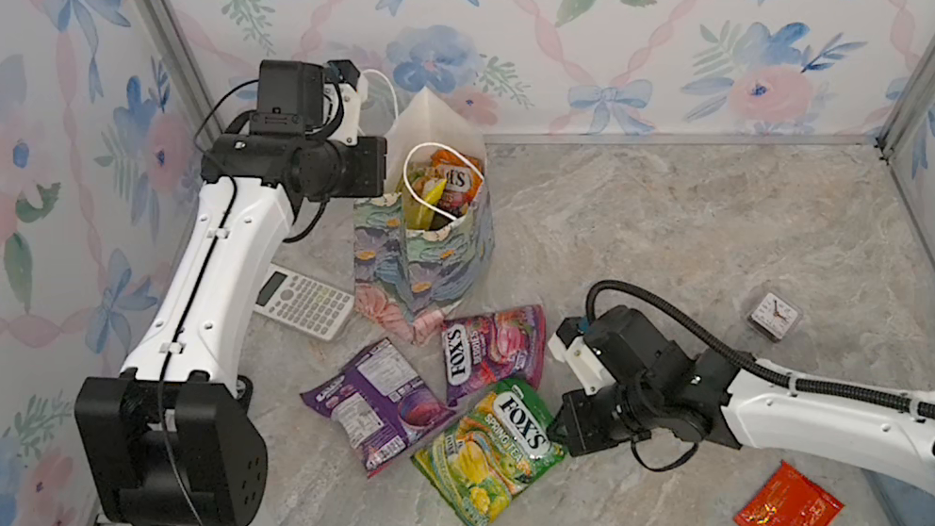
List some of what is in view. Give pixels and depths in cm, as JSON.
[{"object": "purple snack packet", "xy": [380, 402], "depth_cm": 89.1}, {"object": "white calculator", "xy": [318, 308], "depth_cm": 100.1}]
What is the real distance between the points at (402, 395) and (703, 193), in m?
0.59
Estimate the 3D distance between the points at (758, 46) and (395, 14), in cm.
57.7
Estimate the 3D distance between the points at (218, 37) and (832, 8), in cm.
94.9
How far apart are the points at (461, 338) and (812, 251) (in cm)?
56.7
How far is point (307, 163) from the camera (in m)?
0.61
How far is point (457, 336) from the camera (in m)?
0.96
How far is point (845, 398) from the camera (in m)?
0.54
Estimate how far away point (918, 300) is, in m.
1.04
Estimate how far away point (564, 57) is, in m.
1.15
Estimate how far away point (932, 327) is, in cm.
100.4
